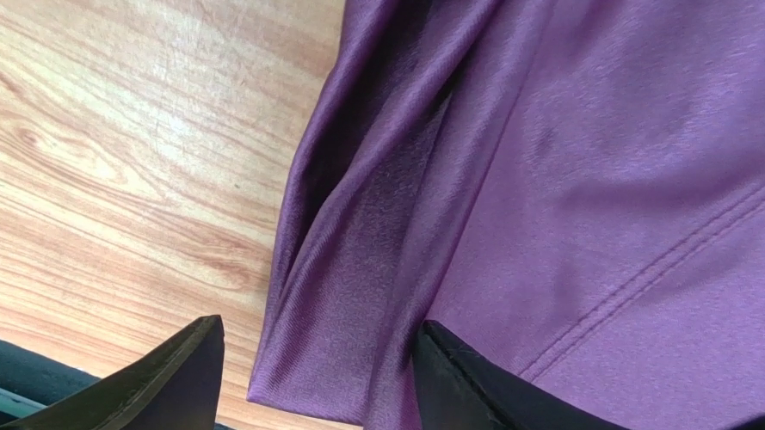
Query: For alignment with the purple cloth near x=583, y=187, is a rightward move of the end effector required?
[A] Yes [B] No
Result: [A]
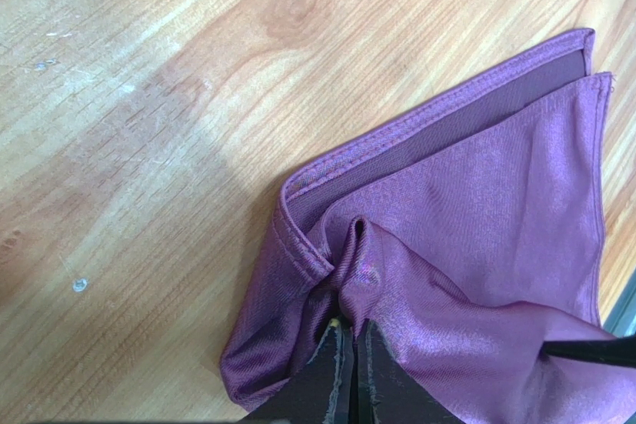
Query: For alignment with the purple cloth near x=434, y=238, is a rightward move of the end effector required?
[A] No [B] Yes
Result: [B]
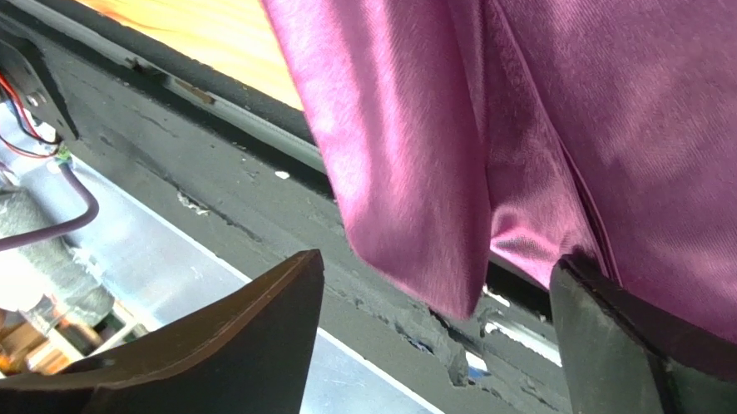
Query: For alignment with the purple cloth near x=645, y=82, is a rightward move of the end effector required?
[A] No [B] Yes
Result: [B]
